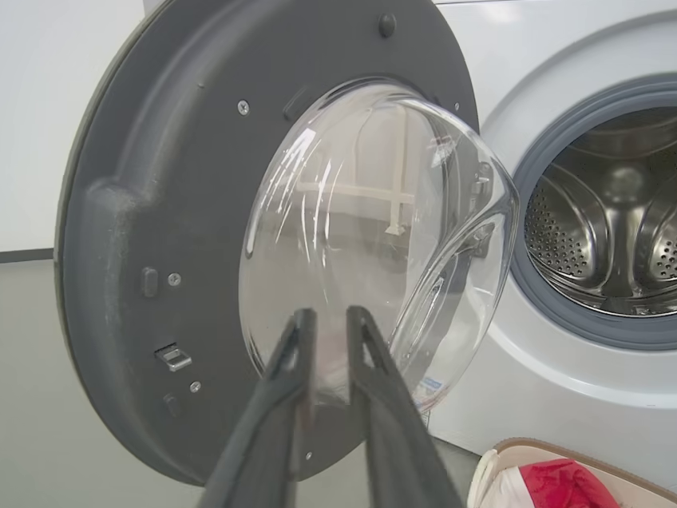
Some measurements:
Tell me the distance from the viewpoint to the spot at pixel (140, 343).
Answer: approx. 8.4 inches
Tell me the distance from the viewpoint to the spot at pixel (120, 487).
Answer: approx. 24.5 inches
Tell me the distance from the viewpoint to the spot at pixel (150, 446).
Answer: approx. 9.4 inches
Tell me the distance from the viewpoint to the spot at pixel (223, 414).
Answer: approx. 10.6 inches
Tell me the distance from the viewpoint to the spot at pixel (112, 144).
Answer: approx. 7.4 inches
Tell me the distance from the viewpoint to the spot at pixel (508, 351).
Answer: approx. 22.6 inches
